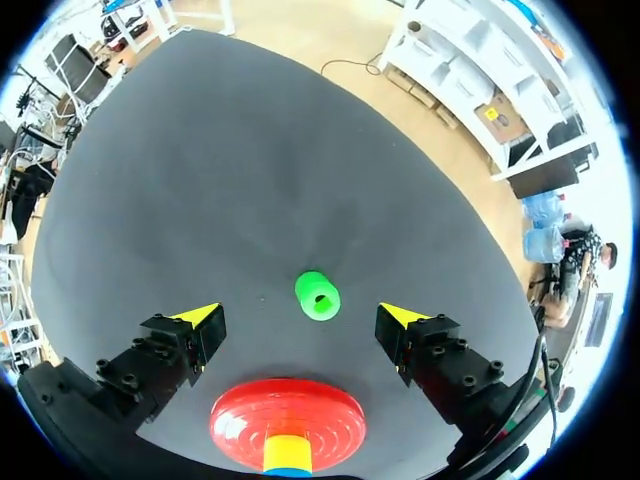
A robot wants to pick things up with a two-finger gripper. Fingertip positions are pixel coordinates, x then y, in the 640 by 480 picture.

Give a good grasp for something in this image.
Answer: [[287, 304], [342, 276]]

